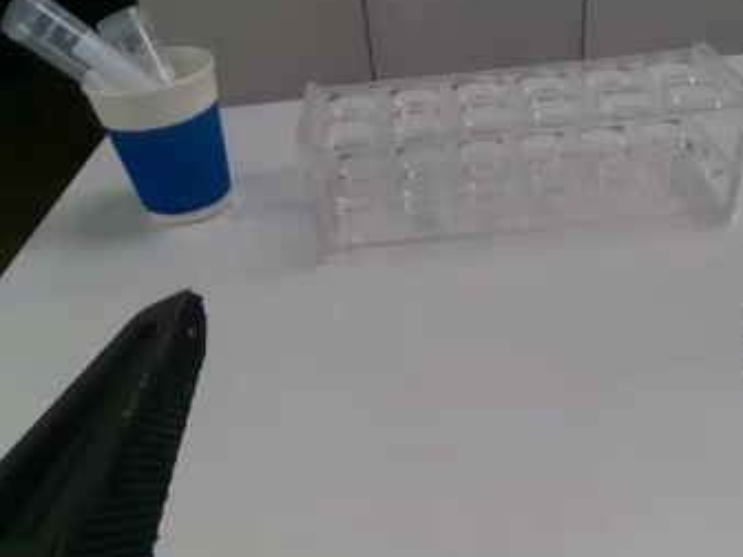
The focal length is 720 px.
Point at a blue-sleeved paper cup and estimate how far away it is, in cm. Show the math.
Location: (160, 122)
Edge pixels: (121, 154), (220, 123)
Span in the image = √((220 − 121)² + (154 − 123)²) = 104 px
True span ≈ 6.2 cm
Depth = focal length × true span ÷ span in the image = 720 × 6.2 ÷ 104 = 42.9 cm
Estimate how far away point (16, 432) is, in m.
0.331
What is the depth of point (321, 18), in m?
1.260
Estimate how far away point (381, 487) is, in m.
0.288
